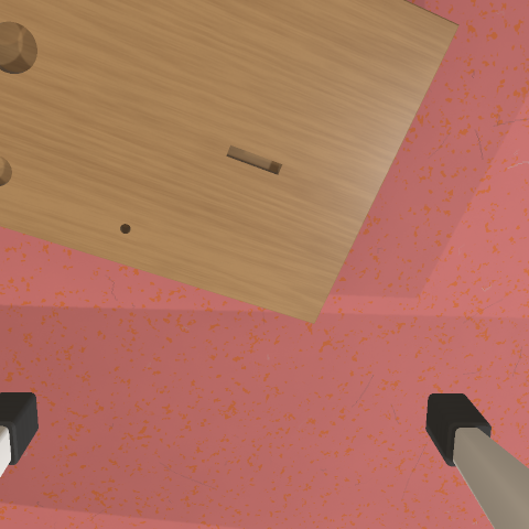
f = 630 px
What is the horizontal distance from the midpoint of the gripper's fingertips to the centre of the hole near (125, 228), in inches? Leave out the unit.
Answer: 1
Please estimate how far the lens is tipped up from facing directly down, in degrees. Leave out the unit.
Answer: 25
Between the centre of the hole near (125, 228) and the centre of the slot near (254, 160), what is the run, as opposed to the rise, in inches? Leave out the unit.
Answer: 2
